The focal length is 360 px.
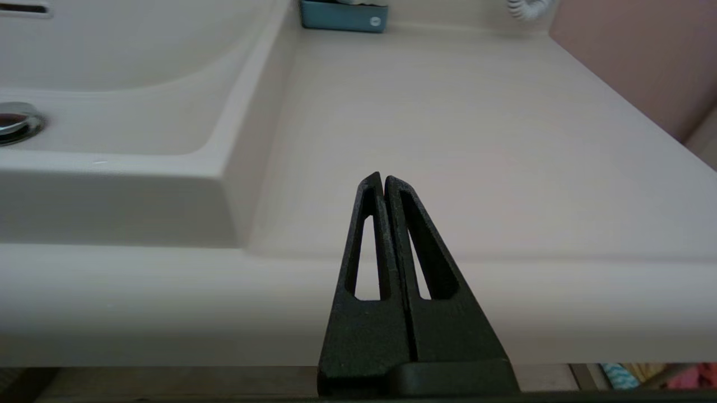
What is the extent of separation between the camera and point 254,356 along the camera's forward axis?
22.4 cm

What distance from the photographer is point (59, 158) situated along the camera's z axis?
193 millimetres

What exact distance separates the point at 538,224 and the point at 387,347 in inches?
9.32

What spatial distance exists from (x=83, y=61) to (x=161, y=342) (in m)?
0.410

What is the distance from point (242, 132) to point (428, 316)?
0.198m

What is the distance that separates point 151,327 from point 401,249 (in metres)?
0.182

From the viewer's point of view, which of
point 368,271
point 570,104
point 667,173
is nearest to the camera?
point 368,271

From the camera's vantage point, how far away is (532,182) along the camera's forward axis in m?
0.303

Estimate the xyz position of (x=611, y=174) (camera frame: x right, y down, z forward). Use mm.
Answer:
(224, -25, 318)

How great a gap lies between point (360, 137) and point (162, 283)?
199 mm

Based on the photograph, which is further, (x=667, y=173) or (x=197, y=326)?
(x=667, y=173)

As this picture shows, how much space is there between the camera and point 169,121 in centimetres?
40.6

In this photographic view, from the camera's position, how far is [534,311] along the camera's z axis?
22.1cm

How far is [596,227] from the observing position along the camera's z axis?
271 mm

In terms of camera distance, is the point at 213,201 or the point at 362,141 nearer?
the point at 213,201

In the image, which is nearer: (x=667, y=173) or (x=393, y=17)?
(x=667, y=173)

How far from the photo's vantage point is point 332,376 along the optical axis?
0.217ft

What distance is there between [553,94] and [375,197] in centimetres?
39.4

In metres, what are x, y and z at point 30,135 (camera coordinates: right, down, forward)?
(-0.362, -0.074, 0.391)

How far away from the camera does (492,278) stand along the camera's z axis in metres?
0.224

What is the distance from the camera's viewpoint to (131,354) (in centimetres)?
21.7

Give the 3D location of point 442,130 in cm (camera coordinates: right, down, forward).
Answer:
(8.0, -7.1, 35.1)

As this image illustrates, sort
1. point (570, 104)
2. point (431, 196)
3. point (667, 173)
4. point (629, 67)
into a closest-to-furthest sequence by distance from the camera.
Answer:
point (431, 196) → point (667, 173) → point (570, 104) → point (629, 67)
